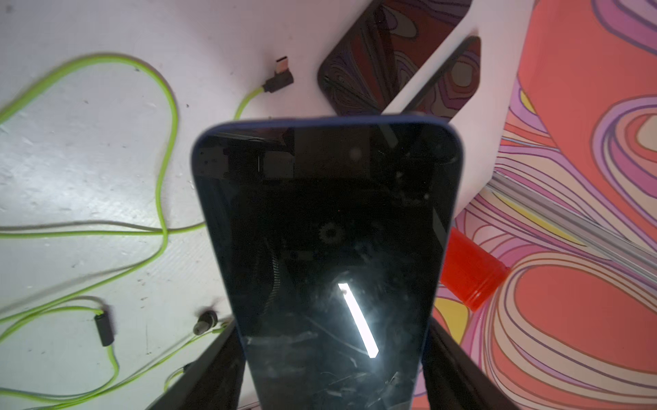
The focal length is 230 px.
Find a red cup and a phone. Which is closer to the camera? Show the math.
Red cup: at (475, 274), depth ≈ 42.2 cm
Phone: at (327, 198), depth ≈ 6.1 cm
Compare the depths: 6.1 < 42.2
Closer: phone
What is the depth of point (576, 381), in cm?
43.2
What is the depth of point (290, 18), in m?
0.134
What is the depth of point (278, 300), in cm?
7.7
